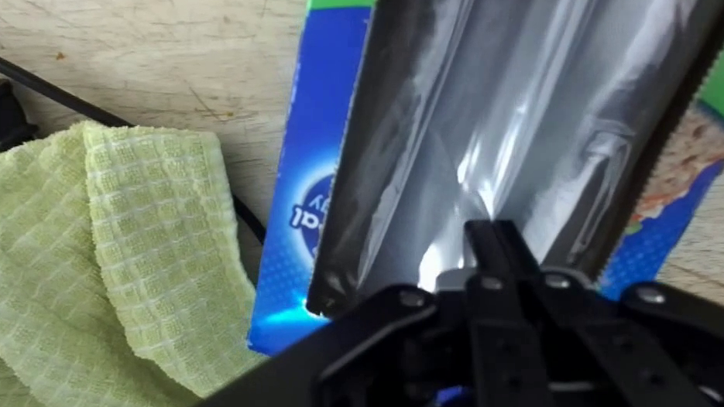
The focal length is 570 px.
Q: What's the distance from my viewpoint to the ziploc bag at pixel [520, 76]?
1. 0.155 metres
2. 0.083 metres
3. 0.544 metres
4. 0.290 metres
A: 1. 0.155 metres
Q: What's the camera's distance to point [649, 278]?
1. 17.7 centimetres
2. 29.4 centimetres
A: 1. 17.7 centimetres
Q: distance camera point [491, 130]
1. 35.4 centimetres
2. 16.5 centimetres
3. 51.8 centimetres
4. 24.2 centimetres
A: 2. 16.5 centimetres
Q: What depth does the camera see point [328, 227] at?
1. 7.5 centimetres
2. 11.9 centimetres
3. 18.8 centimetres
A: 3. 18.8 centimetres
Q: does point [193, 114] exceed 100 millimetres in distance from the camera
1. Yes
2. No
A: 1. Yes
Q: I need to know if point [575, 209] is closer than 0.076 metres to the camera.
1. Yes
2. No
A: 2. No
